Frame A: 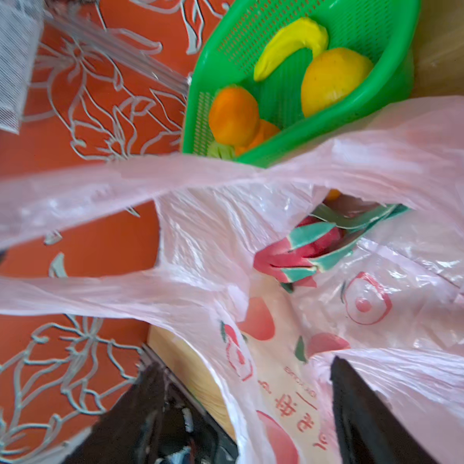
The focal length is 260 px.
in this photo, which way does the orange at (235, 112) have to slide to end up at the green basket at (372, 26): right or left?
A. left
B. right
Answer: B
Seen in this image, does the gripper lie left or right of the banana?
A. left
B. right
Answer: A
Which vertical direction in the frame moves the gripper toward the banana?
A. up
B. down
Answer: A
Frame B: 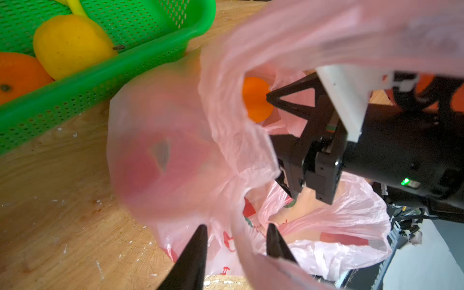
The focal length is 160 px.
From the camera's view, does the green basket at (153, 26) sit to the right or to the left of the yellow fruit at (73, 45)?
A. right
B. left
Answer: A
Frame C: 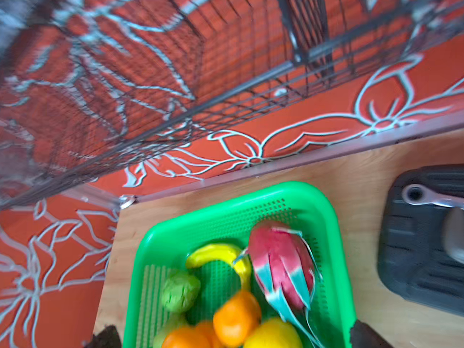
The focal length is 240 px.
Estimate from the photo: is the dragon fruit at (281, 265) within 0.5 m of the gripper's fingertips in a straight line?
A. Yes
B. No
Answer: A
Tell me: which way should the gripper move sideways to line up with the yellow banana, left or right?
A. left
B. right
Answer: A
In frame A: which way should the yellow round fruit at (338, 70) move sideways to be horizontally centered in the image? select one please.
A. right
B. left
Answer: B
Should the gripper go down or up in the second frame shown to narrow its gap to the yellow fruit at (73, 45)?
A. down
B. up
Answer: B
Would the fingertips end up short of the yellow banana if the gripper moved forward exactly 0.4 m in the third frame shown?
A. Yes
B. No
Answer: B
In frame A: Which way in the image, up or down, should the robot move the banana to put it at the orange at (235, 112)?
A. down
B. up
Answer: A
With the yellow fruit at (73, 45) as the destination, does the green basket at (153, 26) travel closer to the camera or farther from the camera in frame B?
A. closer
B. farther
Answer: A
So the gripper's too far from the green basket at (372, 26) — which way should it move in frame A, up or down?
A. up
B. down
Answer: A
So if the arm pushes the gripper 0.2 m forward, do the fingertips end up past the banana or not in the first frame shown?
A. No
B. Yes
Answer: A
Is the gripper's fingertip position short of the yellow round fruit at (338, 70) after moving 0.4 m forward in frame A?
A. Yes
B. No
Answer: B
